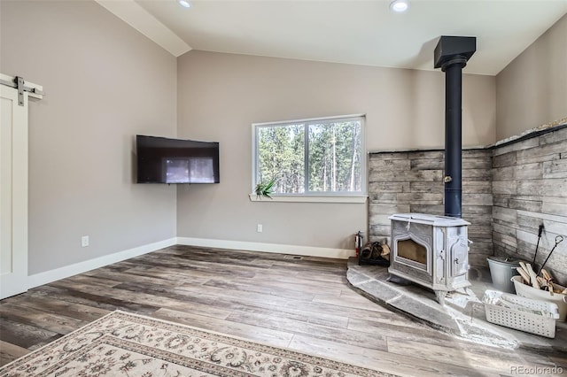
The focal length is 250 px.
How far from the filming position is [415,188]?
339cm

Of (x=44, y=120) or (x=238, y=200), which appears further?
(x=238, y=200)

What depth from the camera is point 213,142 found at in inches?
173

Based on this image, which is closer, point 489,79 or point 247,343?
point 247,343

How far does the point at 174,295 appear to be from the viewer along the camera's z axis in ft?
8.33

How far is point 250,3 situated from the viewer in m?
2.77

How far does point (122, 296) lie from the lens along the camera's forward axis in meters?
2.49

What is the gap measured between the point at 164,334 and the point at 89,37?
146 inches

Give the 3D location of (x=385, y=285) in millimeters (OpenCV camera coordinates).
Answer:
(1063, 1008, 2617)

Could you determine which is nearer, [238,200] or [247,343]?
[247,343]

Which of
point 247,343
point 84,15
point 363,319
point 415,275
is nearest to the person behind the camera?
point 247,343

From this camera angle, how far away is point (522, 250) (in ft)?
8.45

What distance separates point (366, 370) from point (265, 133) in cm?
353

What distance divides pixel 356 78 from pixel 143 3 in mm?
3037

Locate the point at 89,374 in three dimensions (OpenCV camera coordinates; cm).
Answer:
(-113, 109, 147)

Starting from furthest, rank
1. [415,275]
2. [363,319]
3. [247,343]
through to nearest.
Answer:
[415,275], [363,319], [247,343]

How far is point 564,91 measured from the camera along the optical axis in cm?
215

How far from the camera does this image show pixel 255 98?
422 centimetres

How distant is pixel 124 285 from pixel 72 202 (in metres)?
1.27

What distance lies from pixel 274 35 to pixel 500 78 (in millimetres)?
2928

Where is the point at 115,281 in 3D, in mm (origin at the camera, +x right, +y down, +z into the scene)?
(-1929, 1074, 2895)

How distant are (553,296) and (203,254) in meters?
3.95

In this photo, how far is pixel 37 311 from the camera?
7.20ft
